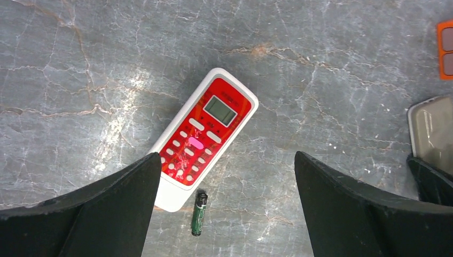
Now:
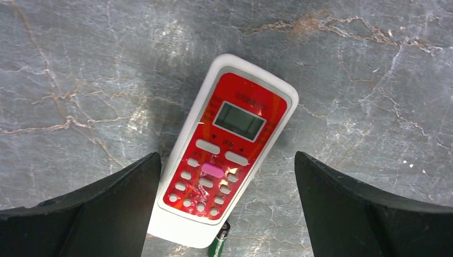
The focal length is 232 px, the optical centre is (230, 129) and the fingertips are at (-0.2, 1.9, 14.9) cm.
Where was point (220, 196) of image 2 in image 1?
[196, 165]
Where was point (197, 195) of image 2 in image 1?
[180, 162]
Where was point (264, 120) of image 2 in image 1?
[236, 113]
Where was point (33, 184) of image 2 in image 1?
[55, 160]
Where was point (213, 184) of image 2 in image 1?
[194, 154]
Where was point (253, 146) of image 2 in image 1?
[226, 130]
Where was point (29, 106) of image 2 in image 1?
[68, 96]
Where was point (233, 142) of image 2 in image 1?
[213, 124]
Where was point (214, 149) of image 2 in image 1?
[200, 127]
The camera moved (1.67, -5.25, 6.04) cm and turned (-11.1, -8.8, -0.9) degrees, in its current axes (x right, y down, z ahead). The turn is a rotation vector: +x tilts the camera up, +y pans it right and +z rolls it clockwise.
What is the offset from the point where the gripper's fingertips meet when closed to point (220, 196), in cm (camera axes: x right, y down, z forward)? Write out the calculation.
Match in image 1: (196, 165)
Lens distortion: small
With the camera's turn undone = (196, 165) rotated by (11.1, 8.8, 0.9) degrees = (232, 119)
Shift in y = 119 - 196 = -77 px
Pixels from centre = 119 - 129 = -10 px
Depth = (focal length · move down - pixels from centre · move ahead) / shift = (232 · (-5.25) - (-10) · 6.04) / (-77) = (-1218 - (-60.4)) / (-77) = -1157.6 / (-77) = 15.0 cm
Right of the camera = (x - centre x) · depth / focal length = (220 - 230) · 15.0 / 232 = -0.6 cm
Down from the camera = (y - centre y) · depth / focal length = (196 - 129) · 15.0 / 232 = 4.3 cm
From the fingertips = (right, down, depth) - fingertips = (-0.6, 4.3, 15.0) - (-0.2, 1.9, 14.9) = (-0.4, 2.4, 0.1) cm
Would closing now pinch that exact spot? maybe
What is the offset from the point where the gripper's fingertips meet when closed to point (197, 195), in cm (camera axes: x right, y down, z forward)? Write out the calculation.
Match in image 1: (180, 162)
Lens distortion: small
With the camera's turn undone = (180, 162) rotated by (11.1, 8.8, 0.9) degrees = (217, 116)
Shift in y = 116 - 195 = -79 px
Pixels from centre = 116 - 129 = -13 px
Depth = (focal length · move down - pixels from centre · move ahead) / shift = (232 · (-5.25) - (-13) · 6.04) / (-79) = (-1218 - (-78.52)) / (-79) = -1139.48 / (-79) = 14.4 cm
Right of the camera = (x - centre x) · depth / focal length = (197 - 230) · 14.4 / 232 = -2.0 cm
Down from the camera = (y - centre y) · depth / focal length = (195 - 129) · 14.4 / 232 = 4.1 cm
From the fingertips = (right, down, depth) - fingertips = (-2.0, 4.1, 14.4) - (-0.2, 1.9, 14.9) = (-1.8, 2.2, -0.5) cm
Would closing now pinch that exact spot? maybe
